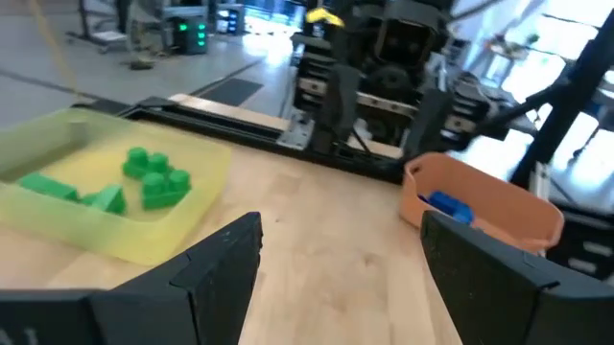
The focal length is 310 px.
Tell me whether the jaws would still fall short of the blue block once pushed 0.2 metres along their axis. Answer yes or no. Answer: yes
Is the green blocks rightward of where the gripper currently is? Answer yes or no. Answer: no
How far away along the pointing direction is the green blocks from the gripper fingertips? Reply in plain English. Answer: Looks like 0.276 metres.
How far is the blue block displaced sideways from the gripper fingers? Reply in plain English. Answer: Close to 0.214 metres to the right.
